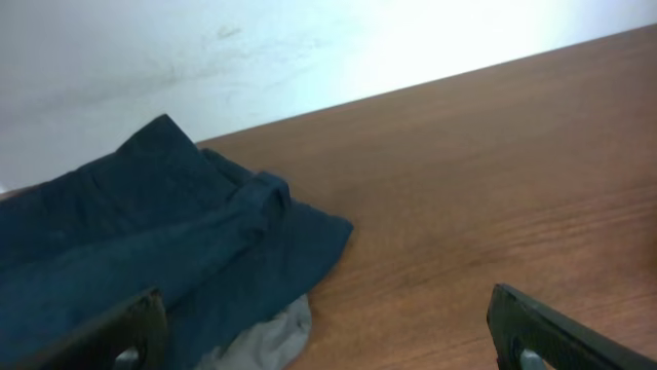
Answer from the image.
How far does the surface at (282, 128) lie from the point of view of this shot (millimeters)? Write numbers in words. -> Six hundred four millimetres.
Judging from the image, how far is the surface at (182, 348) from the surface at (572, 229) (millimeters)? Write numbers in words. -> Three hundred sixty-two millimetres.
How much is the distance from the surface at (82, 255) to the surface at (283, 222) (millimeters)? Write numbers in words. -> One hundred sixty-two millimetres.
